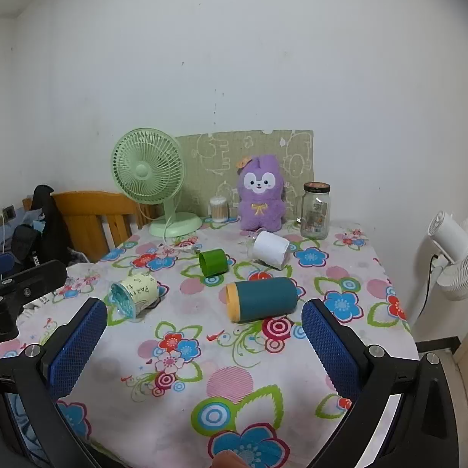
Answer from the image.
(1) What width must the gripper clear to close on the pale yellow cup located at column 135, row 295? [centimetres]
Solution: 6.1 centimetres
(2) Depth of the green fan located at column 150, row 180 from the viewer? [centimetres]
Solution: 59.0 centimetres
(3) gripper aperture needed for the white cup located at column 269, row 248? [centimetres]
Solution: 7.6 centimetres
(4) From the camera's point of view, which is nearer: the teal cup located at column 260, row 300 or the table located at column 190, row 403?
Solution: the table
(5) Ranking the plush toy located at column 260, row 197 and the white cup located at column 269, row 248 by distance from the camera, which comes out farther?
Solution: the plush toy
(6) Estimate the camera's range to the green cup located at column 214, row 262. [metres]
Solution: 0.466 metres
